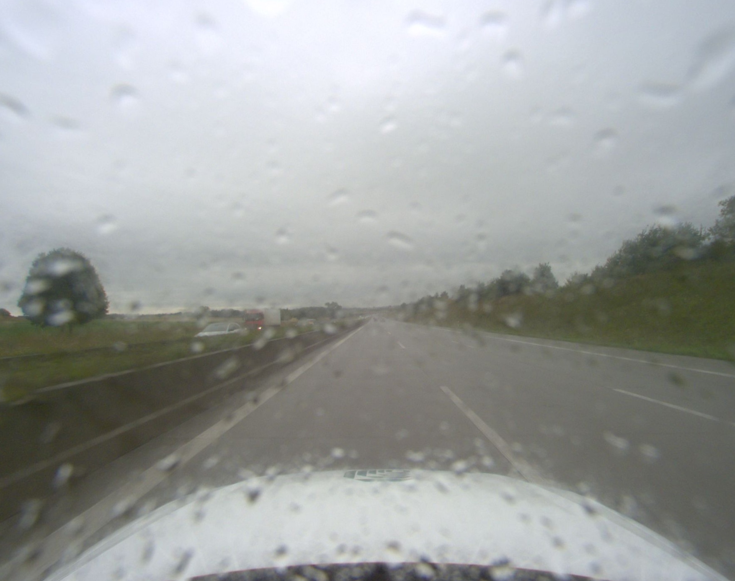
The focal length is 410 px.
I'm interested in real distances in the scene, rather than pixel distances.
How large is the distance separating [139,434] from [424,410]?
4062mm

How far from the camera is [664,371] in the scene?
425 inches

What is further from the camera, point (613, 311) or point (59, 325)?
point (59, 325)

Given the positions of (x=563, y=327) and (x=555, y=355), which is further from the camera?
(x=563, y=327)

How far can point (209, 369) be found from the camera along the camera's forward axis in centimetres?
736

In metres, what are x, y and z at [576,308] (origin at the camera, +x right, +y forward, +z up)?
(19.58, 37.81, -1.73)

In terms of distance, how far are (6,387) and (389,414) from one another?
4615 mm

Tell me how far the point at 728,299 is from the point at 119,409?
93.3ft

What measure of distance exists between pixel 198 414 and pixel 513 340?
22.6 meters

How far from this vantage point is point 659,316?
988 inches

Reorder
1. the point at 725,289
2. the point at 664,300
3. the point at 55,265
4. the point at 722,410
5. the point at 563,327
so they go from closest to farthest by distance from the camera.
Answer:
the point at 722,410 → the point at 725,289 → the point at 664,300 → the point at 563,327 → the point at 55,265

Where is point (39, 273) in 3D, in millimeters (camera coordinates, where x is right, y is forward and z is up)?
(-33221, 41631, 1628)

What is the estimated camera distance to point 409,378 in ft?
32.6

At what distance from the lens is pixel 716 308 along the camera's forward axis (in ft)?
70.8

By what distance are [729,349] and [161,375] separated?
17827mm

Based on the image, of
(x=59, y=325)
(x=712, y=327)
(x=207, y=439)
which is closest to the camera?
(x=207, y=439)

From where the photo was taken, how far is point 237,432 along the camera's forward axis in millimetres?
5651

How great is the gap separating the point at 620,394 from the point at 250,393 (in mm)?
7246

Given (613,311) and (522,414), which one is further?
(613,311)

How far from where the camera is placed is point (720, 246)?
30891 mm

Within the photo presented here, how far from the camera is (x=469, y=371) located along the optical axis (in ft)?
36.3

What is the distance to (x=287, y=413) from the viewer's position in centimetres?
644

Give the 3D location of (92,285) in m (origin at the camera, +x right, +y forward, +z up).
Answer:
(-30.04, 44.74, 0.44)
